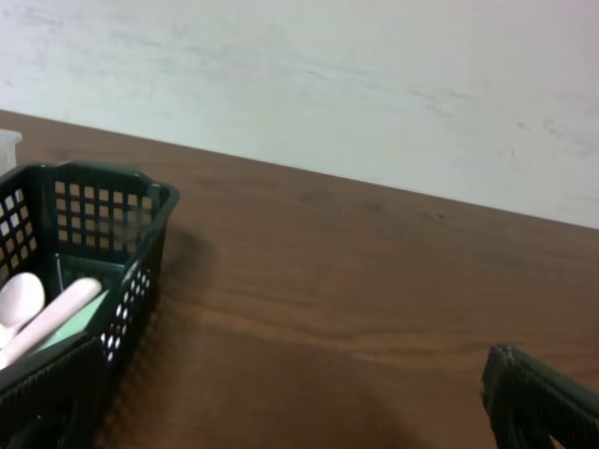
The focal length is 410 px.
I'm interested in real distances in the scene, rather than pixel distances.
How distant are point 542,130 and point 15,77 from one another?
0.76 m

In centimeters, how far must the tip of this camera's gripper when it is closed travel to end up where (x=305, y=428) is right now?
19.6

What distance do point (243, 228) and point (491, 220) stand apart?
1.201 ft

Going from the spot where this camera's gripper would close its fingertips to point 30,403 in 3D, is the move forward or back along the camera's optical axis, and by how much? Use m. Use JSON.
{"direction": "back", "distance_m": 0.029}

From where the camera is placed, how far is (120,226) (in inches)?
13.41

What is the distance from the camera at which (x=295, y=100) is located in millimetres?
565

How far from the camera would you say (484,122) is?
563mm

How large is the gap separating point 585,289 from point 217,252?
0.42 meters

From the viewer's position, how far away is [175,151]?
0.60 meters

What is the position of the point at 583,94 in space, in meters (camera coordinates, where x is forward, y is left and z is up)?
(0.536, -0.373, 0.172)

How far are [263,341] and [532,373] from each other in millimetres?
264

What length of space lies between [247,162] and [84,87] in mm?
259

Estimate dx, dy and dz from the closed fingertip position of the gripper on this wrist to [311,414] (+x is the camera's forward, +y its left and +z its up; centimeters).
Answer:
(17.8, -1.0, -9.4)

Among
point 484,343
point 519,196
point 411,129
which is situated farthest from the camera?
point 519,196

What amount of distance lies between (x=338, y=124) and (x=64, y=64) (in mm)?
398

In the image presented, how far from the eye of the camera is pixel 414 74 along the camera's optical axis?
536mm

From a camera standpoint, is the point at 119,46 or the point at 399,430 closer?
the point at 399,430

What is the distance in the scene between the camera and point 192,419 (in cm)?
25.4

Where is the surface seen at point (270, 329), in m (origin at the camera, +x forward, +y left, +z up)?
(0.331, 0.024, -0.086)

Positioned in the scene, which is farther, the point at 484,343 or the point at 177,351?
the point at 484,343

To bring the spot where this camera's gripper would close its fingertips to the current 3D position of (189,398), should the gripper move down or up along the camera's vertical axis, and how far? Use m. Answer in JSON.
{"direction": "down", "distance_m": 0.081}

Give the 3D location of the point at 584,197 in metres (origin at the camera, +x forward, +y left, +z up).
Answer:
(0.610, -0.426, 0.040)

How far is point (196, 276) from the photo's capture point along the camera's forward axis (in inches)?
14.56

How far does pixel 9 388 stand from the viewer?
2.51 inches

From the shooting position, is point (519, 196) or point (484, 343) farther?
point (519, 196)

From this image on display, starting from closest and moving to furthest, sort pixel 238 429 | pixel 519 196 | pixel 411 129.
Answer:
pixel 238 429 → pixel 411 129 → pixel 519 196

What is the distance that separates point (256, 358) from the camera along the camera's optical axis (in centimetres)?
30.4
